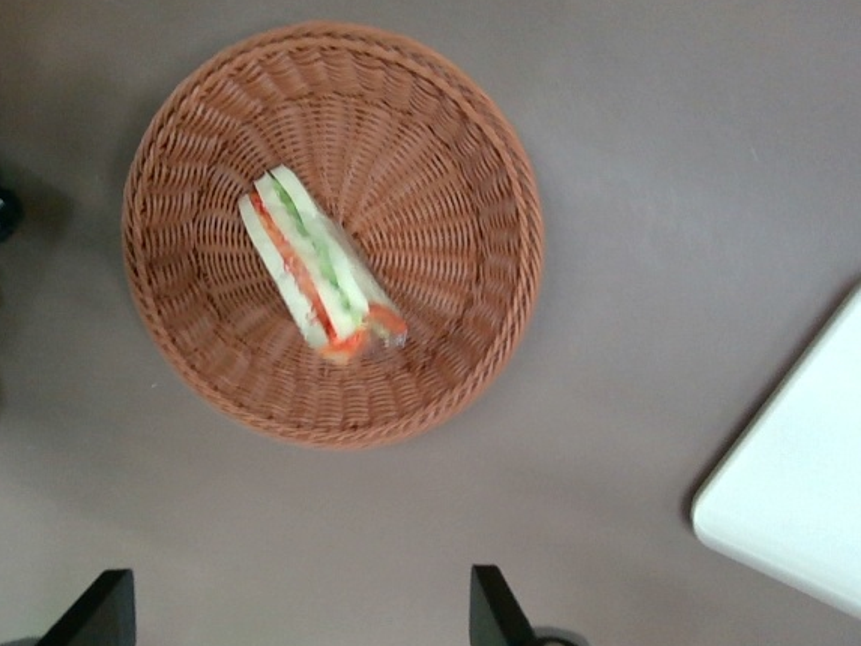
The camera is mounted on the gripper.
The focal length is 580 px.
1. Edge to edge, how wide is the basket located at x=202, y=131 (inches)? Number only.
11.3
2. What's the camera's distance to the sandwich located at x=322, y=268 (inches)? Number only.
14.4
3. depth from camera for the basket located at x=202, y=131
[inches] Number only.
15.8
